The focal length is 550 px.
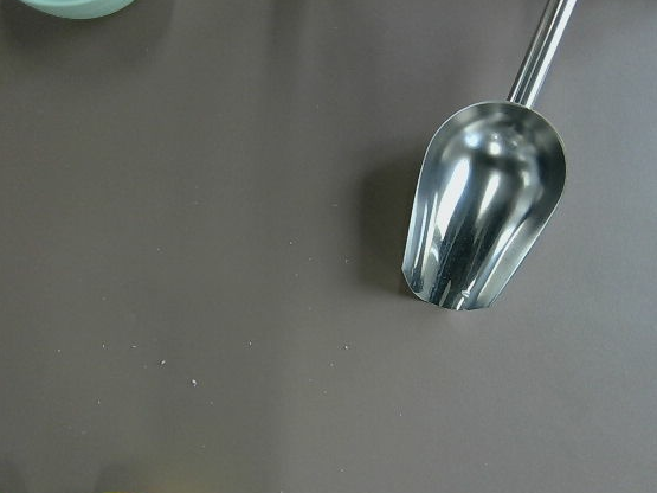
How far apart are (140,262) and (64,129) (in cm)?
12.0

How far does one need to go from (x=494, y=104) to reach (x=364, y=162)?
102 mm

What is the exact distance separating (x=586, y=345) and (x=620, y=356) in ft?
0.087

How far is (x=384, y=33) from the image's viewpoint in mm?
430

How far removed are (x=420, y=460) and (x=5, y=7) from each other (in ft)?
1.549

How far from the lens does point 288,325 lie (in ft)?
1.329

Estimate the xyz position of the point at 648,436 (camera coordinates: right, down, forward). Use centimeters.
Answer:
(23.3, 13.9, 39.2)

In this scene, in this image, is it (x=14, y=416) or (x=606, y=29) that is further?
(x=606, y=29)

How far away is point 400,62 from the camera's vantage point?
42.7 centimetres

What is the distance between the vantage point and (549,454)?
0.392 metres

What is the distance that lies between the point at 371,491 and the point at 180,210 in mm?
249

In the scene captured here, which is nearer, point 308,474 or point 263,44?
point 308,474

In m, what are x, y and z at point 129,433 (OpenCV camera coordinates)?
(-0.144, 0.135, 0.398)

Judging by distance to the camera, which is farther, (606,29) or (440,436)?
(606,29)

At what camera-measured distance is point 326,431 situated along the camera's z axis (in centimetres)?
39.6

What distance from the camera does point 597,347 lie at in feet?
1.314

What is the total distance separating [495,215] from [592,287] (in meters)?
0.095

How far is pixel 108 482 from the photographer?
394 mm

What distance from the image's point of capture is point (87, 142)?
1.389 feet

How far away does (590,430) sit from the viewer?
394 millimetres

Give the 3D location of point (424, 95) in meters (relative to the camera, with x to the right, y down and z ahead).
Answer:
(0.074, -0.117, 0.424)
